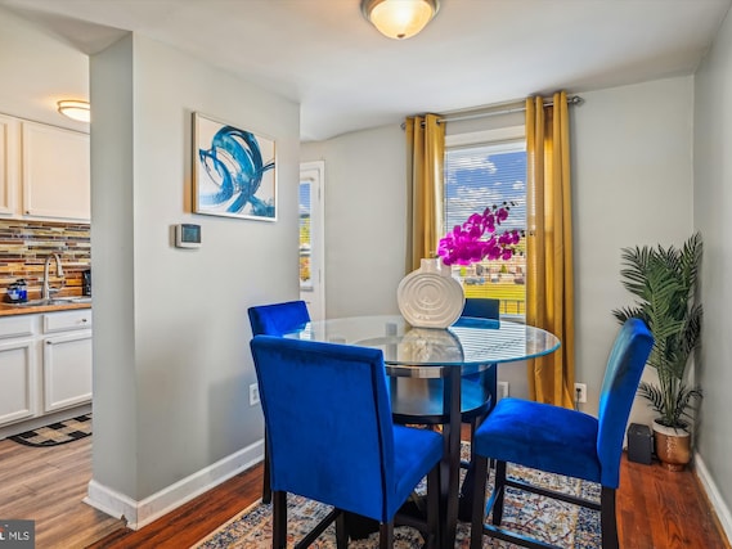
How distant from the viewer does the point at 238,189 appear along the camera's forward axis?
2.55 metres

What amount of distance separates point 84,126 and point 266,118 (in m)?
1.80

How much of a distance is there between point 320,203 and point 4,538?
2.99 meters

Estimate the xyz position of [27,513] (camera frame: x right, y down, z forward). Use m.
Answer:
(-1.61, 1.14, 2.11)

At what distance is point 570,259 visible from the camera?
9.58 feet

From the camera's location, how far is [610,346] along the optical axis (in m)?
2.91

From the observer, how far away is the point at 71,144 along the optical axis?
3.53 metres

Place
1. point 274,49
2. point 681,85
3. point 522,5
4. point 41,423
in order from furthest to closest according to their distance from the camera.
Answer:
point 41,423, point 681,85, point 274,49, point 522,5

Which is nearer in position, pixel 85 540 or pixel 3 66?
pixel 85 540

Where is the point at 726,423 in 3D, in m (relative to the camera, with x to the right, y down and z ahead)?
(1.62, 0.67, 2.05)

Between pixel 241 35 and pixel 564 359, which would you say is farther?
pixel 564 359

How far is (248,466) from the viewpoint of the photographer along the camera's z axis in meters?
2.62

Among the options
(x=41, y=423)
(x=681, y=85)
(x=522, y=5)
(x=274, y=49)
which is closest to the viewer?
(x=522, y=5)

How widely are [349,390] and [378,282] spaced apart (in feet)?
7.95

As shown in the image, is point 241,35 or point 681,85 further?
point 681,85

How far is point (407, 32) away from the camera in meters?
1.90

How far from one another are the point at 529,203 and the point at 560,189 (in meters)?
0.21

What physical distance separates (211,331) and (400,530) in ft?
4.47

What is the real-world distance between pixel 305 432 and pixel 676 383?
91.9 inches

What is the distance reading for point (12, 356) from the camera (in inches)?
117

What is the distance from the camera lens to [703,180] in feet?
8.16

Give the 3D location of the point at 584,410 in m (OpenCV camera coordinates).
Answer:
(1.44, 0.90, 3.00)

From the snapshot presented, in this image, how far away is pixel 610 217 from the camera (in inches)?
114
